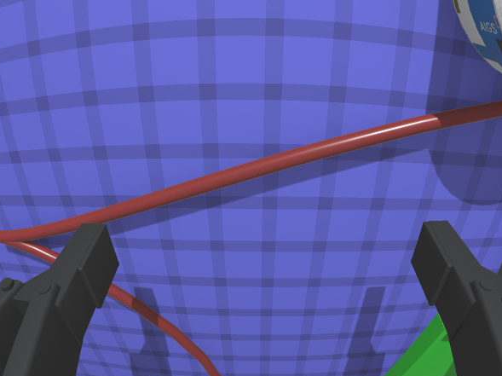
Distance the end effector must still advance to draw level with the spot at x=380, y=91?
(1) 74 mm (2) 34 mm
2

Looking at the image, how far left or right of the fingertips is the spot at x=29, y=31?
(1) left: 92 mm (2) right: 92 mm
1

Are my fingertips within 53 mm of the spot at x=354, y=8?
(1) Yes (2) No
2

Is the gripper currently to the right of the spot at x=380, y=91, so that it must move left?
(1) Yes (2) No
2

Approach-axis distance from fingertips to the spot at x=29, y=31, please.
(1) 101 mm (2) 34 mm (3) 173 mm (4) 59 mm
2

